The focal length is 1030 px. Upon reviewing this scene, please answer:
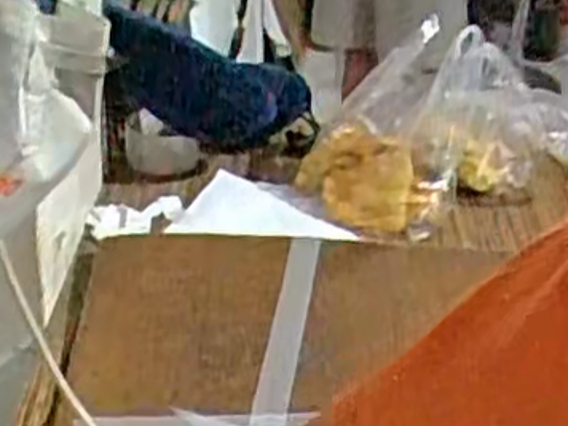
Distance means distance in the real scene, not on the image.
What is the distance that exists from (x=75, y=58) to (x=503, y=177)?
2.583ft

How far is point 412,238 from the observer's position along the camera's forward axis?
1.08m

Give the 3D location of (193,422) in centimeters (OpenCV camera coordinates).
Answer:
(-7.1, 16.5, 81.7)

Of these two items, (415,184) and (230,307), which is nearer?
(230,307)

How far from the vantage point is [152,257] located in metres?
0.99

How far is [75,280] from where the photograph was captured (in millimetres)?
1009

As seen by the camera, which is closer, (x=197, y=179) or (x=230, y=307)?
(x=230, y=307)

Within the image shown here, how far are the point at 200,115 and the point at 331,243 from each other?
233mm

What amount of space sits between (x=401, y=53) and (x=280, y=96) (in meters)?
0.14

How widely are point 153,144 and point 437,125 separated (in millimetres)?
318

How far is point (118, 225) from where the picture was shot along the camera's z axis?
1.06 meters

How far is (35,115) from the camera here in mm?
463

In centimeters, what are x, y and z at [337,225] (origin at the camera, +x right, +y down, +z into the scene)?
(5.6, 1.3, 108.6)

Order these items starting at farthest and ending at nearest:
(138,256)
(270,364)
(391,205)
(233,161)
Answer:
(233,161) → (391,205) → (138,256) → (270,364)

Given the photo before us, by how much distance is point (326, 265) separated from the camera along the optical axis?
1.00m

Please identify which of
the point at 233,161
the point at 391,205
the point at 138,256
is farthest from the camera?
the point at 233,161

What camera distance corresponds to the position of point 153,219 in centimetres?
108.3

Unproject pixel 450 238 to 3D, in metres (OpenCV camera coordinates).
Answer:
(0.178, 0.027, 1.100)

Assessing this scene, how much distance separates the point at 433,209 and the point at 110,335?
0.38 metres

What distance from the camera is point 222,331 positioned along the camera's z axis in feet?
3.05

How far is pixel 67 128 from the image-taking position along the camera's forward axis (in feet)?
1.60

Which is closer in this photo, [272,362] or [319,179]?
[272,362]

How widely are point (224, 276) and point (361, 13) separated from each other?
195.5cm
